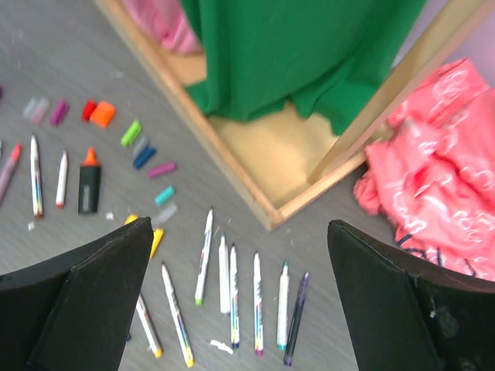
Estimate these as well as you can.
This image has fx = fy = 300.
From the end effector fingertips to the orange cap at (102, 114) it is 0.41 metres.
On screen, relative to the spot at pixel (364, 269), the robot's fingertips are higher.
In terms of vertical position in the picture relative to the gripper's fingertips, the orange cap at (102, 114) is further up.
